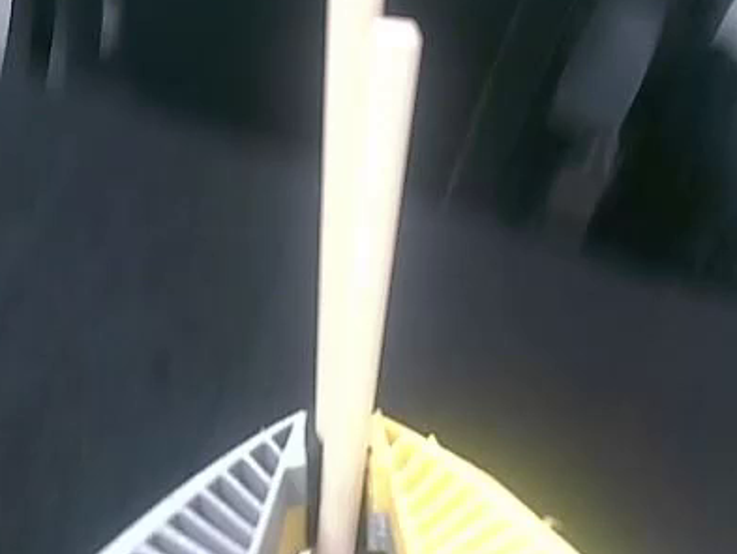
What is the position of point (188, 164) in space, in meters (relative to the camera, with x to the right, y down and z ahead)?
(-0.099, -0.062, 0.480)

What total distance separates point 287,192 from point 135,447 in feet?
0.590

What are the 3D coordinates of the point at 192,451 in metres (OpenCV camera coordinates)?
(-0.073, 0.072, 0.356)

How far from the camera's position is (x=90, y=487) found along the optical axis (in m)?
0.338

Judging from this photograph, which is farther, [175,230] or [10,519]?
[175,230]

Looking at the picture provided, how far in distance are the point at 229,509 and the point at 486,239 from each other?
1.284ft

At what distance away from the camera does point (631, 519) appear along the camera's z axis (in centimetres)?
37.0

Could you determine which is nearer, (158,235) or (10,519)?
(10,519)

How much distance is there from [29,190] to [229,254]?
10.5 centimetres

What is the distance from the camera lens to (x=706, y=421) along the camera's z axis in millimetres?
418

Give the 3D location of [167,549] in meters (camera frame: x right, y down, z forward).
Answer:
(-0.023, 0.031, 0.098)

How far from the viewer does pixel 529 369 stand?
1.381 ft

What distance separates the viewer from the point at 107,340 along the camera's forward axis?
1.271ft

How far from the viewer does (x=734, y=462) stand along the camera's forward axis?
1.322 ft

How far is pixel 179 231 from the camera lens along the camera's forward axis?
443 mm

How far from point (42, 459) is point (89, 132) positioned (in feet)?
0.684

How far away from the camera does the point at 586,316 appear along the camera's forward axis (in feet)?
1.495

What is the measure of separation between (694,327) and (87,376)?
31.6cm

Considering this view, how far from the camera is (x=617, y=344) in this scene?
445 millimetres

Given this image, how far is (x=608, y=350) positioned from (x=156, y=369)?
0.744ft
